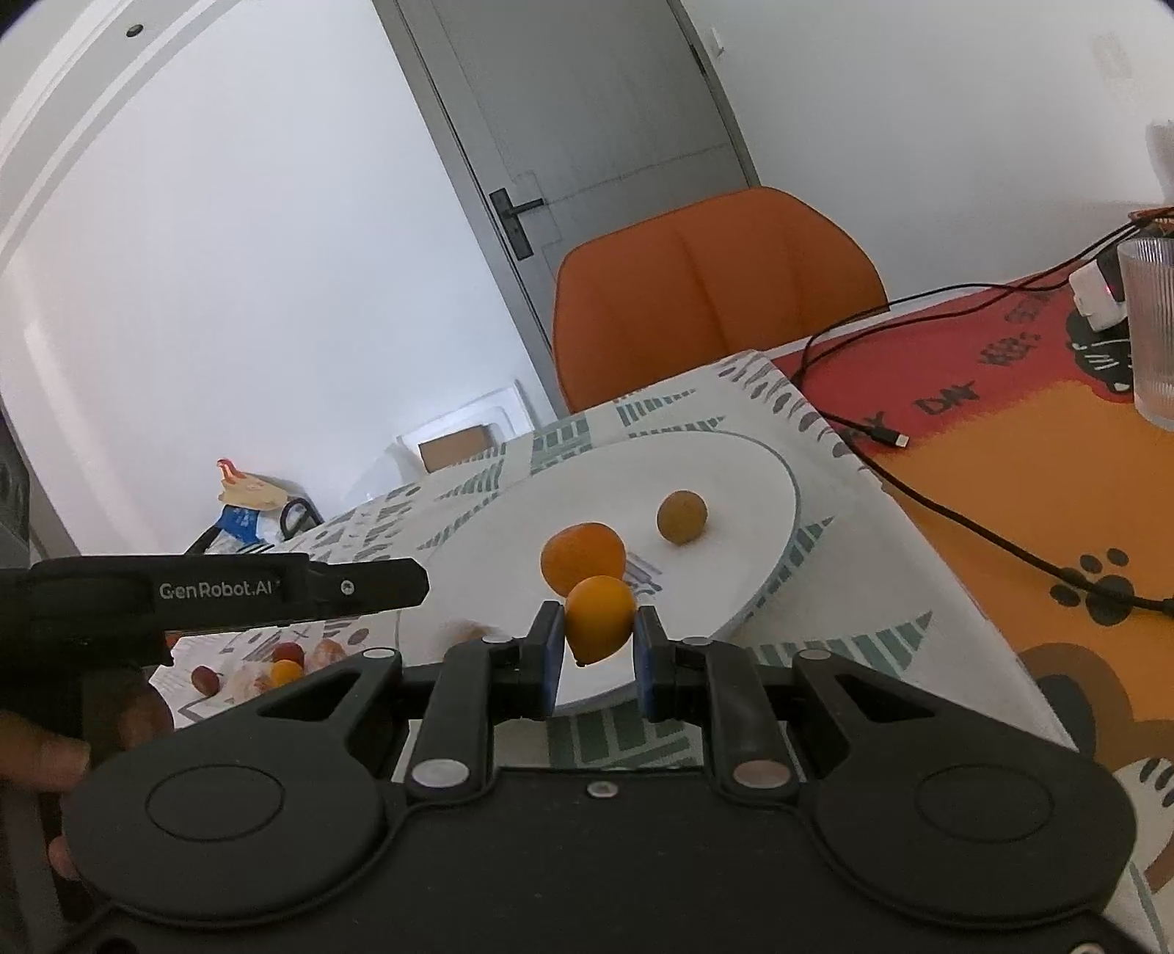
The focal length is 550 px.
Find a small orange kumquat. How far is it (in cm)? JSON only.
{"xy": [599, 617], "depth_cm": 12.8}
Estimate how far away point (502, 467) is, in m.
0.500
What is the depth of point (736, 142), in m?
1.432
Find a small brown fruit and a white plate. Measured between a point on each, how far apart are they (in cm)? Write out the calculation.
Small brown fruit: at (681, 518), depth ≈ 27.8 cm
White plate: at (734, 470), depth ≈ 27.9 cm
Gap across the image ≈ 3.7 cm
Depth gap = 27.9 − 27.8 = 0.1 cm
Straight-line distance = √(gap across the image² + depth gap²) = √(3.7² + 0.1²) = 3.7 cm
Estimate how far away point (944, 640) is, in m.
0.165
